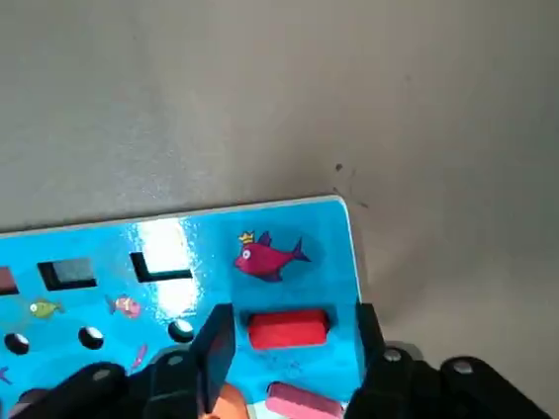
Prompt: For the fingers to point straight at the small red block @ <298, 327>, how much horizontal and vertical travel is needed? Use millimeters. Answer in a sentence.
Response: Go 1 millimeter right and 5 millimeters down.

